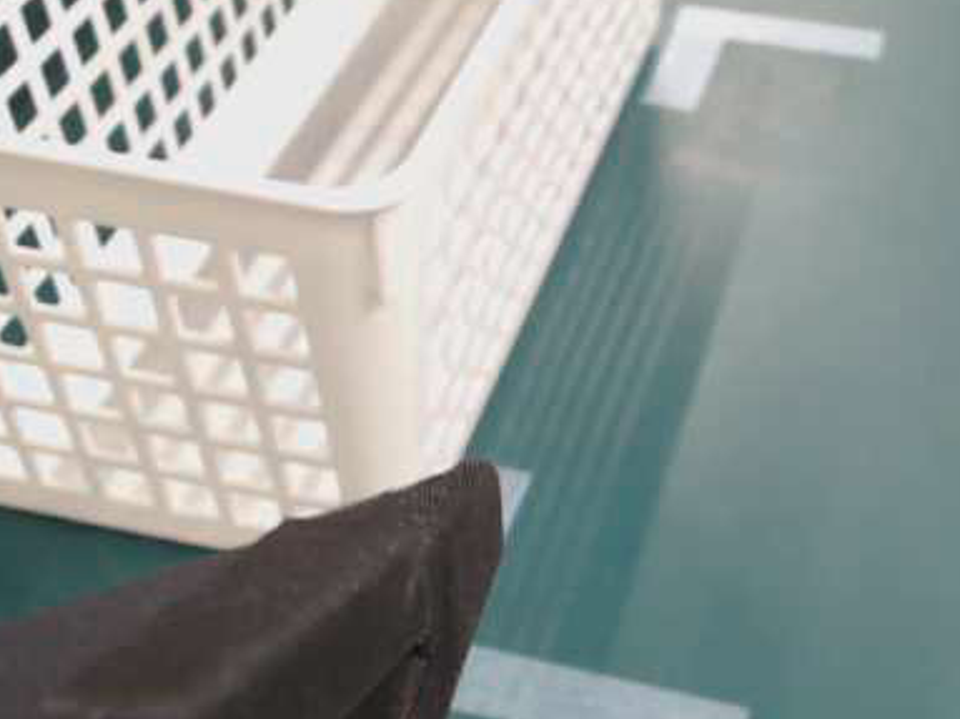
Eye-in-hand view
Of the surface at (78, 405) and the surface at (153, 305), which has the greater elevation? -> The surface at (153, 305)
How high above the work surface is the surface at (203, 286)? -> 0.098 meters
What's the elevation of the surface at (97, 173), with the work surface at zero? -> 0.125 meters
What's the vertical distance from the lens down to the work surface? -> 0.293 meters
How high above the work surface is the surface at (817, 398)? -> 0.000 meters
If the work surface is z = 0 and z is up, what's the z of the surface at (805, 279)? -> 0.000 meters
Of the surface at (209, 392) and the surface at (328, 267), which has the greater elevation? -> The surface at (328, 267)
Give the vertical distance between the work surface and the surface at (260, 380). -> 0.072 meters
